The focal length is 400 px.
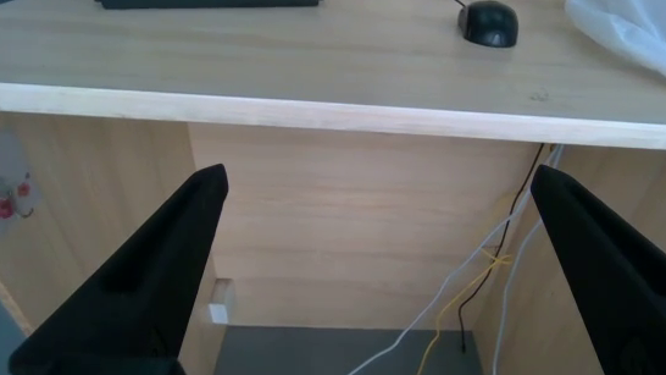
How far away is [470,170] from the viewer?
0.81m

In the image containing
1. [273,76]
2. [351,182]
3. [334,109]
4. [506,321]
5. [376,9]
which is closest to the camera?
[334,109]

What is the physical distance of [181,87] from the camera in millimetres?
214

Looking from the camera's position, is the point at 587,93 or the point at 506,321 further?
the point at 506,321

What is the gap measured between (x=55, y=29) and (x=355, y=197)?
2.053 feet

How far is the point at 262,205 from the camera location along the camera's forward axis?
859mm

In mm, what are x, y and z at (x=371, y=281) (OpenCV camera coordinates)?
(101, 248, 1027)

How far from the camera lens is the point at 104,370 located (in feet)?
0.21

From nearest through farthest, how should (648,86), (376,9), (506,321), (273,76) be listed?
(273,76)
(648,86)
(376,9)
(506,321)

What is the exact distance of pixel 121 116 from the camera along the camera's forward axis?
211 millimetres

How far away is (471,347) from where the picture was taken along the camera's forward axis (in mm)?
1081

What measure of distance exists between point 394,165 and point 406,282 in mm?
381

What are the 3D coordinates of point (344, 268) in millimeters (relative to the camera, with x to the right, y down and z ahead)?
(29, 205, 993)

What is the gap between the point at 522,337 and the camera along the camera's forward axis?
2.843ft

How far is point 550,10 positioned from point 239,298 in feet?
3.12

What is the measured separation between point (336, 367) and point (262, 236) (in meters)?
0.43

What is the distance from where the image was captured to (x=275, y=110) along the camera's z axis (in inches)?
8.19

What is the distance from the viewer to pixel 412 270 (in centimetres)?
99.9

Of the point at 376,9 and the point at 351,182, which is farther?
the point at 351,182

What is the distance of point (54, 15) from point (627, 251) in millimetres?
409

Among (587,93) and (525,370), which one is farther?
(525,370)

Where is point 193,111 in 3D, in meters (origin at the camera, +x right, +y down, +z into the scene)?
(-0.073, -0.039, 0.209)

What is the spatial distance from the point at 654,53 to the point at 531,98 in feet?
0.49
